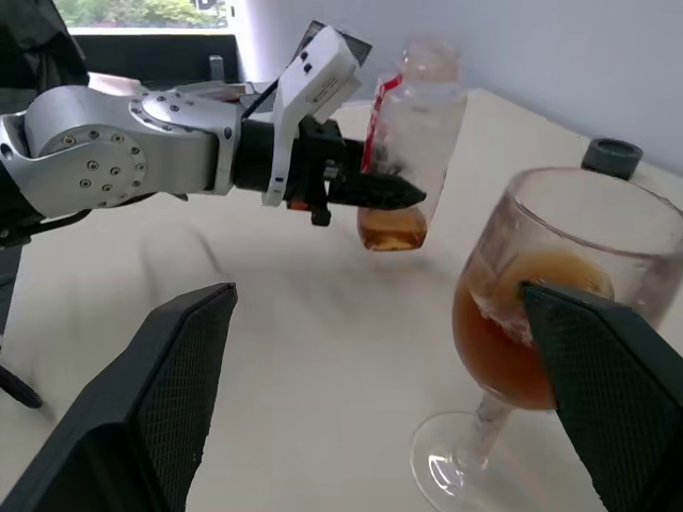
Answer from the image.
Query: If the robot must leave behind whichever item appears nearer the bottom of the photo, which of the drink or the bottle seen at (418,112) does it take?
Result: The bottle
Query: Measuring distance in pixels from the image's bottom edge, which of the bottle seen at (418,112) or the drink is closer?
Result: The drink
